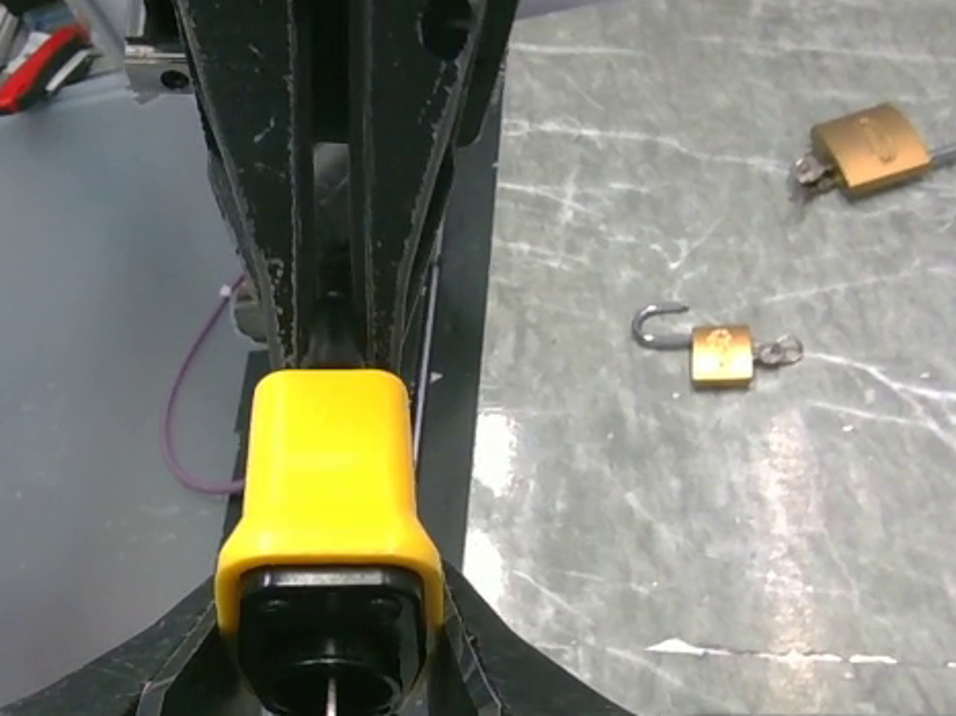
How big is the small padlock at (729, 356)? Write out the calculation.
Actual size ≈ 3.3 cm
Edge pixels: (692, 356), (753, 356)
Size in pixels = 753 − 692 = 61 px
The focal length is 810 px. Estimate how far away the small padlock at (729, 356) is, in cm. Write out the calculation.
Depth = focal length × actual size ÷ size in pixels = 810 × 3.3 ÷ 61 = 43.8 cm
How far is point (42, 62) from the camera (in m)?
0.799
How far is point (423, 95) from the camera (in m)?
0.120
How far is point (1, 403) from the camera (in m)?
0.645
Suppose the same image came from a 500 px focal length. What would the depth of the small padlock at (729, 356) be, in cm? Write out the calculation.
Depth = focal length × actual size ÷ size in pixels = 500 × 3.3 ÷ 61 = 27.0 cm
